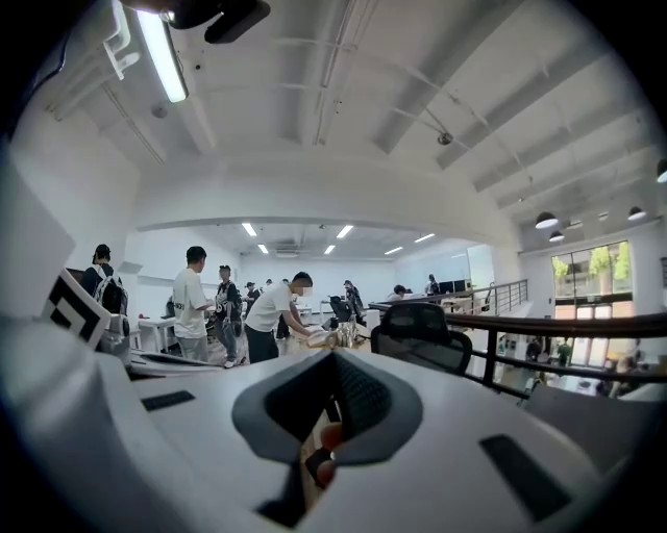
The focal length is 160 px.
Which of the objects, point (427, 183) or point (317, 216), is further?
point (427, 183)

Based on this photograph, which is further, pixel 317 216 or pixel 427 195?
pixel 427 195

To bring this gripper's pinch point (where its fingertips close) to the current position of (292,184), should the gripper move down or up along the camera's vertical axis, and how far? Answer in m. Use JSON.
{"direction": "up", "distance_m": 1.200}

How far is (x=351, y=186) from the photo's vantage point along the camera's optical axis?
216.1 centimetres

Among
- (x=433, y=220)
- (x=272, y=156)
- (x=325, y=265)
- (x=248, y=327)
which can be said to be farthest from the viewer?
(x=325, y=265)

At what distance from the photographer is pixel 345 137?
6.646ft

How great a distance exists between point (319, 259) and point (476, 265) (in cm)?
488.6

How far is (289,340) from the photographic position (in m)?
3.51

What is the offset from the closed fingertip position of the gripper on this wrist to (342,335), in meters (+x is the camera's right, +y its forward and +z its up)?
(0.075, 0.969, -0.427)

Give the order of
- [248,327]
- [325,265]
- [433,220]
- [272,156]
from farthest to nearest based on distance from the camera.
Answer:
[325,265] > [433,220] > [272,156] > [248,327]

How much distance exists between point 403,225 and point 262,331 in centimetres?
245.8

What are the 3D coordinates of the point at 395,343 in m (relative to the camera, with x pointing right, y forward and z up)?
(0.334, 0.762, -0.396)

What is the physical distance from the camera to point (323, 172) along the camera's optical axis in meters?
2.08

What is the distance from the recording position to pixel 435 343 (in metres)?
0.61

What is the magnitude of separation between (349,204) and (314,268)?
315.8cm

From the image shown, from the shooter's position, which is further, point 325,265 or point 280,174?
point 325,265

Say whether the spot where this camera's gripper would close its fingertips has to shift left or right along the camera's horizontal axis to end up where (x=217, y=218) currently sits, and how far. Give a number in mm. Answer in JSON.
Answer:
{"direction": "left", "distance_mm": 1473}

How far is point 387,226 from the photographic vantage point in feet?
7.70

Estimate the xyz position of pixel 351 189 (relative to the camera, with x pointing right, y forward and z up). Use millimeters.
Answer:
(276, 2156, 1159)

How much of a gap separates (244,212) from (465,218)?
13.505ft

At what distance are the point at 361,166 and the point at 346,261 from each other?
10.666ft

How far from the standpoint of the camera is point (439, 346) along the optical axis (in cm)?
58.7

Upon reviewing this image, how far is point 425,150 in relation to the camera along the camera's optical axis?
223.7cm

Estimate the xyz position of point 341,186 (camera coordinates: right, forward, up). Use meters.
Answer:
(0.122, 2.122, 1.188)

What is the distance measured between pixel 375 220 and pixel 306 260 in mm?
3216

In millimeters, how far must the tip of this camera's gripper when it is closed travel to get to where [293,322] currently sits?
1614

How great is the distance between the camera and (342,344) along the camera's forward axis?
1.06 m
